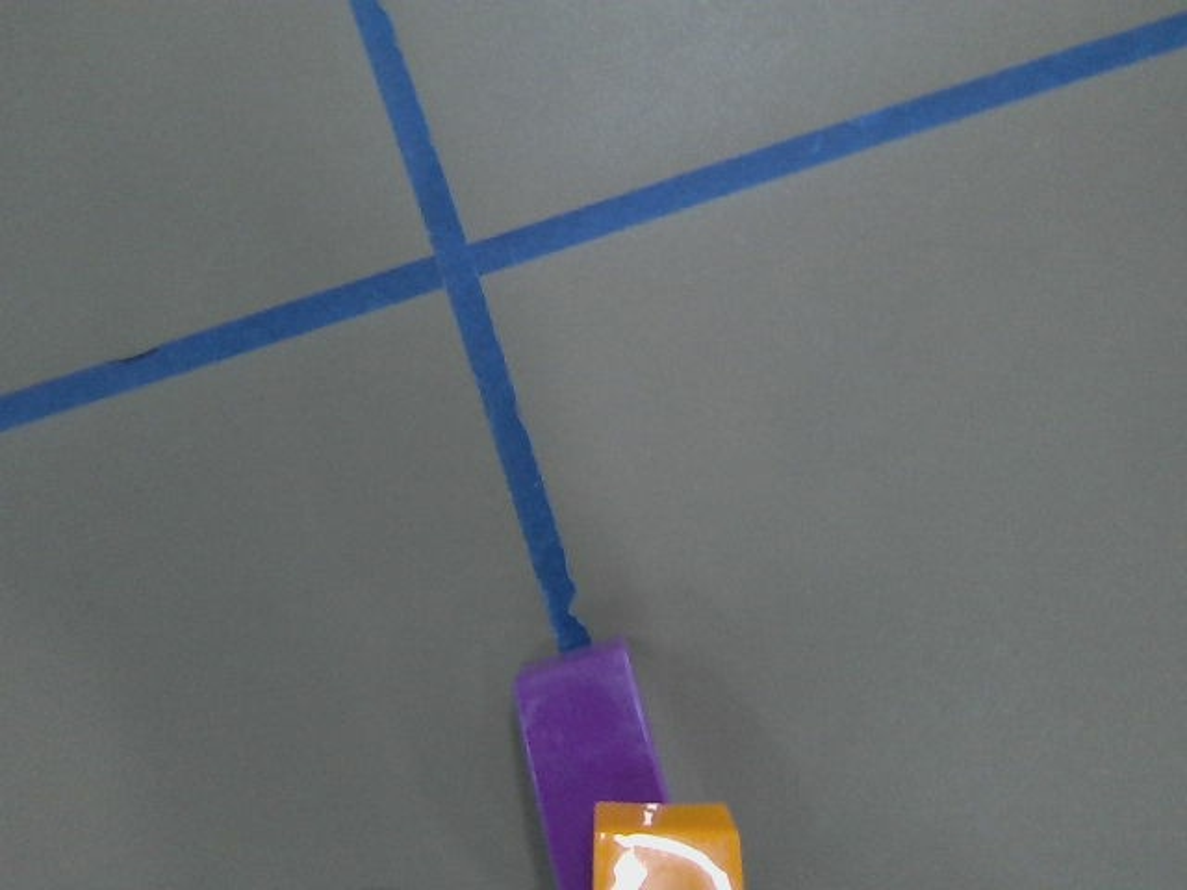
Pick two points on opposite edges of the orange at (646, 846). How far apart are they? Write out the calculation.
Physical size ~ 3.2 cm
Opposite edges: (594, 846), (740, 846)
Apparent size = 740 - 594 = 146 px
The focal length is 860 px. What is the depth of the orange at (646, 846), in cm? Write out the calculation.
Depth = focal length * physical size / apparent size = 860 * 3.2 / 146 = 18.8 cm
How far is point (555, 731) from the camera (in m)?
0.218
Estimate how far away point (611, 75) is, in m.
0.251
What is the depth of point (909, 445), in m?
0.243
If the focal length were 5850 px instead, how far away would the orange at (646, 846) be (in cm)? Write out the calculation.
Depth = focal length * physical size / apparent size = 5850 * 3.2 / 146 = 128.2 cm
